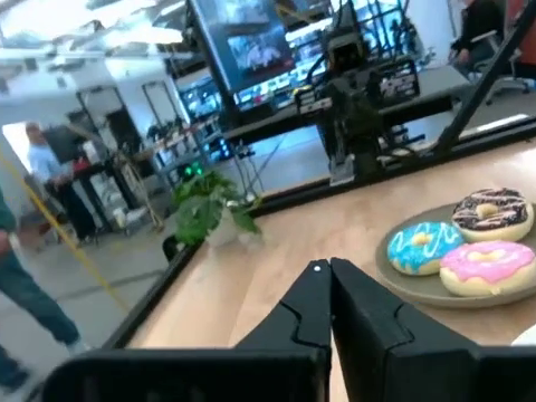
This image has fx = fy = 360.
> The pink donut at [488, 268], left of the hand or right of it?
Right
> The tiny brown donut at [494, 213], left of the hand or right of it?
Right
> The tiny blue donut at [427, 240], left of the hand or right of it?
Right
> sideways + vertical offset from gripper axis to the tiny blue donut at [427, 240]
14.0 cm right, 12.1 cm down
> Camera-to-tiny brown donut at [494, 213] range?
About 39.9 cm
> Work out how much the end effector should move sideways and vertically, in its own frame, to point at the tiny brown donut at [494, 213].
21.3 cm right, 9.1 cm down
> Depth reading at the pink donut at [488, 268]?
About 31.4 cm
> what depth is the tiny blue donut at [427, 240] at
About 40.5 cm
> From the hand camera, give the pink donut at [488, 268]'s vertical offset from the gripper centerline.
10.5 cm down
